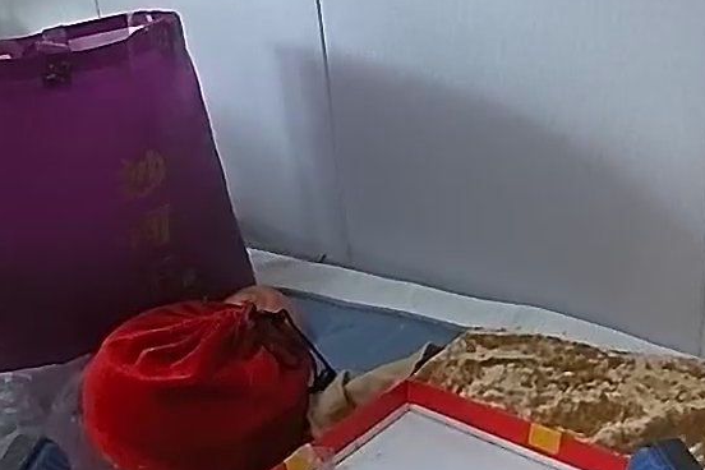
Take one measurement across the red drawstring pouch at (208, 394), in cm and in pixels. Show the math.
Real span ~ 17.3 cm
Endpoints: (82, 394), (309, 394)
Span in pixels = 309 - 82 = 227 px
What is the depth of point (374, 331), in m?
0.73
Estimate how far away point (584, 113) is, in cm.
62.9
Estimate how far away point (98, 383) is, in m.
0.56
